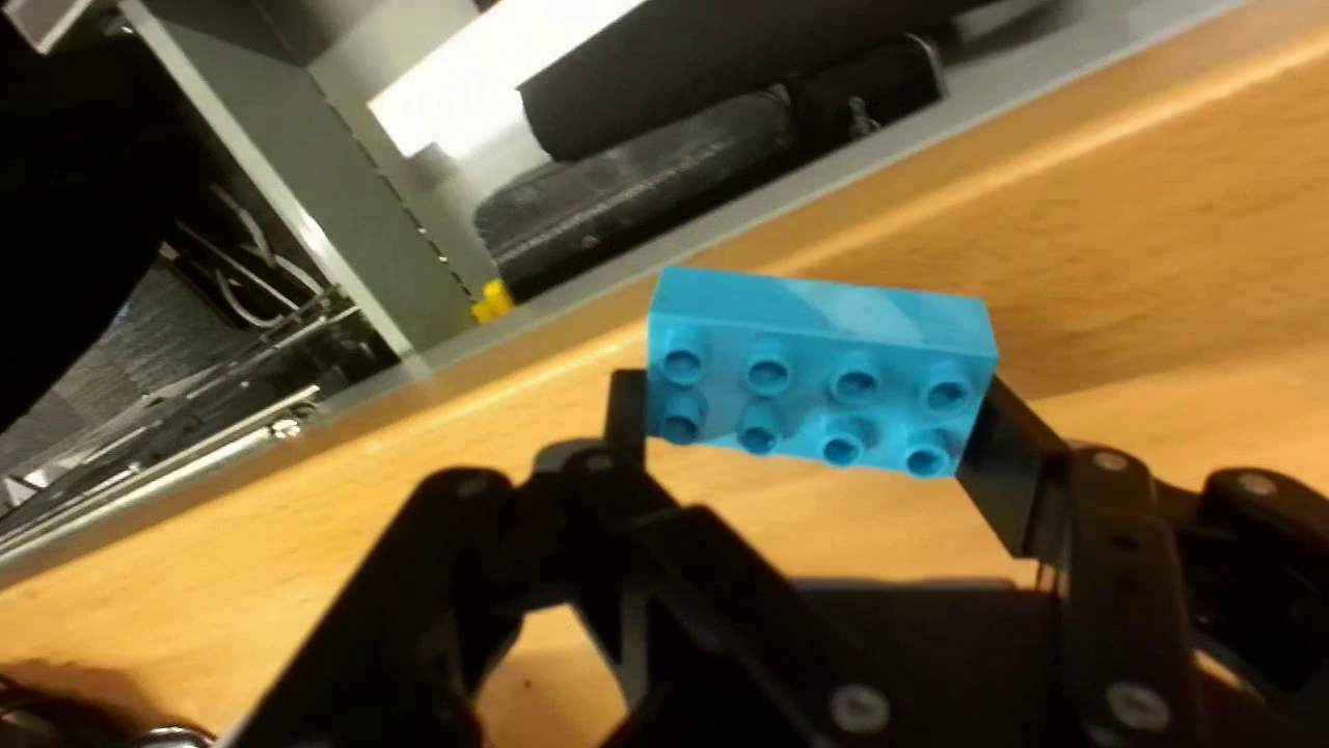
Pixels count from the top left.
The light blue block located at (811, 364) is roughly 4 centimetres across.
Measured from the camera, the light blue block located at (811, 364) is 14 centimetres away.
The real-world length of the light blue block located at (811, 364) comes to approximately 6 centimetres.
